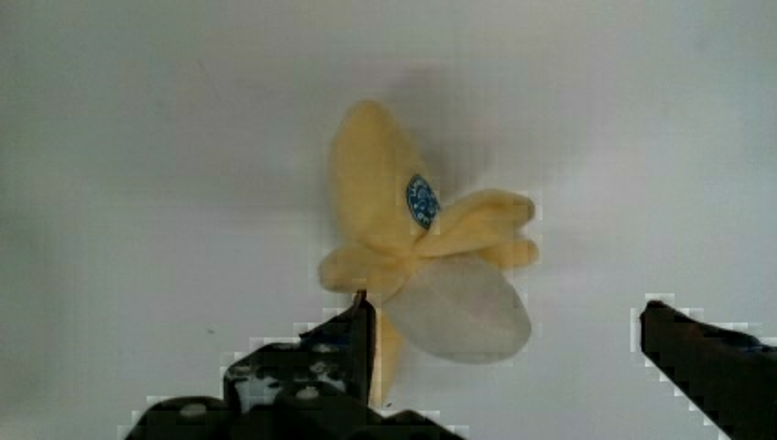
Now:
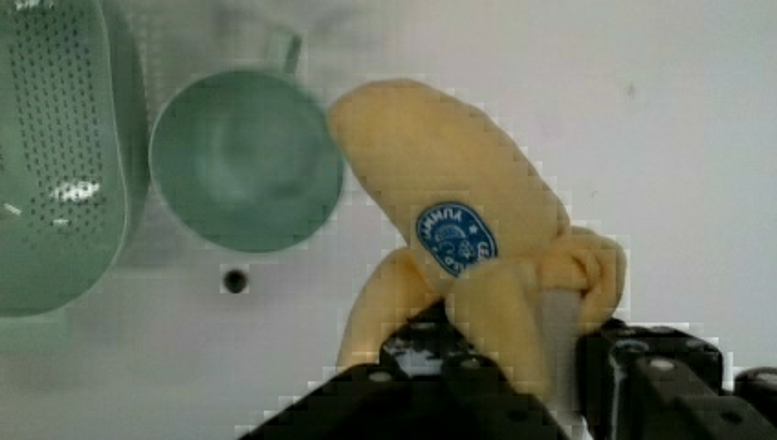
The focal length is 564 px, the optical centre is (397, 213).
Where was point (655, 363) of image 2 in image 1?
on the gripper
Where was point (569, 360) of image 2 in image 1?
on the gripper
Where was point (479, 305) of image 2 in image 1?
moved
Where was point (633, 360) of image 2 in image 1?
on the gripper
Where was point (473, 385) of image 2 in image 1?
on the gripper
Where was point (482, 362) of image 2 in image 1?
on the gripper
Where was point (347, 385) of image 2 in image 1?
on the gripper
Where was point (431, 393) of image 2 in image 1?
on the gripper
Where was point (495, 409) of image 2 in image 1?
on the gripper
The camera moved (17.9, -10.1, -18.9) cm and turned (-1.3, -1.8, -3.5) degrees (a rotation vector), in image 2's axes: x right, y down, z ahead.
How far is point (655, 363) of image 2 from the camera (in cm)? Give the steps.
Same point in image 1: it moves with the camera, so can't triangulate
Depth ≈ 11.7 cm
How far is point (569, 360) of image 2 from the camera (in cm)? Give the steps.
Same point in image 1: it moves with the camera, so can't triangulate
Depth ≈ 14.0 cm
